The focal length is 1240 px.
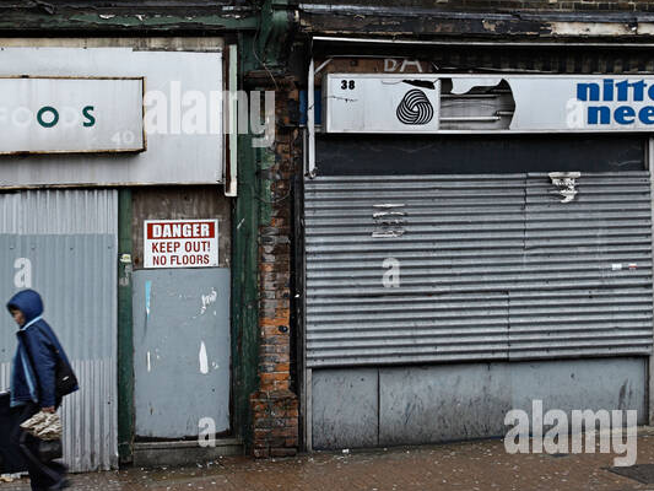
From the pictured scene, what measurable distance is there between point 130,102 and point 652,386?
5.82 m

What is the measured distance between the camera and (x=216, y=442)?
1130 cm

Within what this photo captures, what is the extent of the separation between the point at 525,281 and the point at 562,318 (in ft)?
1.69

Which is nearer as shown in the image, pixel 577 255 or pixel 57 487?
pixel 57 487

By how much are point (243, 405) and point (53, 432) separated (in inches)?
88.1

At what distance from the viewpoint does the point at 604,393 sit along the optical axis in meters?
12.5

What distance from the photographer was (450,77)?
458 inches

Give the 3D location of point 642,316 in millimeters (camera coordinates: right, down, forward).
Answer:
(3048, 674, 12511)

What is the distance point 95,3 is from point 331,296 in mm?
3431

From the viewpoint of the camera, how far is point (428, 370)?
11921 millimetres

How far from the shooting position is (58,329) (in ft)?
35.5

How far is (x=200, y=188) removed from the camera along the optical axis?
1117 cm

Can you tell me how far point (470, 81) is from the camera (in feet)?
38.3

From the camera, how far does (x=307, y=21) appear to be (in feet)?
36.8

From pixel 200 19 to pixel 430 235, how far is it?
297 centimetres

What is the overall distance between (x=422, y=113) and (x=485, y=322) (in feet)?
6.83

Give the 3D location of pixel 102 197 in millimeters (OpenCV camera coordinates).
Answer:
(-1986, -426, 10870)

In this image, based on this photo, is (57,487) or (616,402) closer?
(57,487)

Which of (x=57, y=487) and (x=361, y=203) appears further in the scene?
(x=361, y=203)

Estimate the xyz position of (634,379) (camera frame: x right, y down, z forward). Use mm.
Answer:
(2978, 1296, 12557)

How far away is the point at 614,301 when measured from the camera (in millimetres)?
12428
